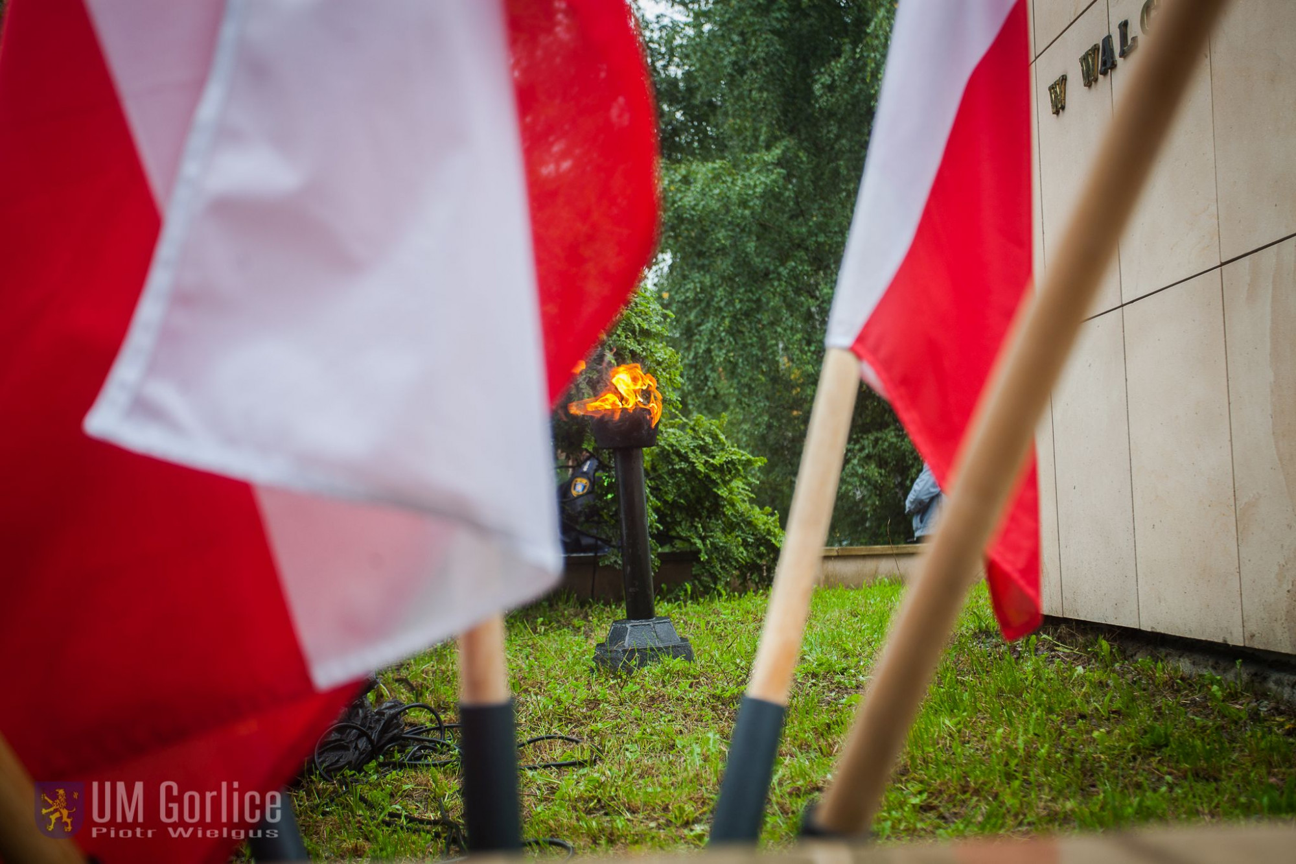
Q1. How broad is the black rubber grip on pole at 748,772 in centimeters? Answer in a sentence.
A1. Edge to edge, the black rubber grip on pole at 748,772 spans 3.5 cm.

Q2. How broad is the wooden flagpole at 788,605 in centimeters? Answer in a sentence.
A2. Edge to edge, the wooden flagpole at 788,605 spans 2.7 cm.

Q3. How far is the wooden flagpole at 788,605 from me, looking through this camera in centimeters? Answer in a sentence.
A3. The wooden flagpole at 788,605 lies at roughly 78.3 cm from the camera.

